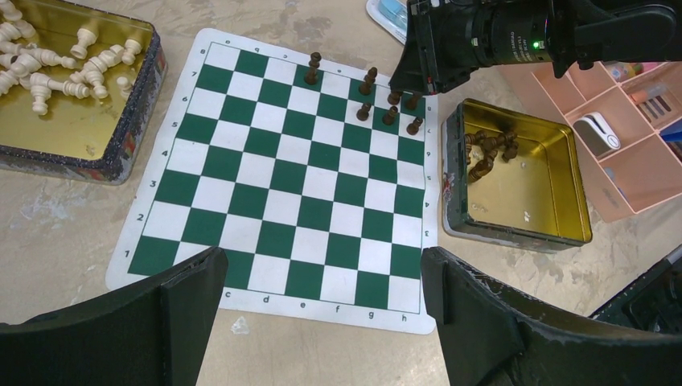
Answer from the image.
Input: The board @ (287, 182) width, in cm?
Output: 33.4 cm
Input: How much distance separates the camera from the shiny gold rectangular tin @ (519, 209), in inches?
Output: 18.1 in
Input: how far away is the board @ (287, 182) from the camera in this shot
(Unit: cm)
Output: 39.4 cm
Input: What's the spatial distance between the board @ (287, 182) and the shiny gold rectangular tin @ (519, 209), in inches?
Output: 12.1 in
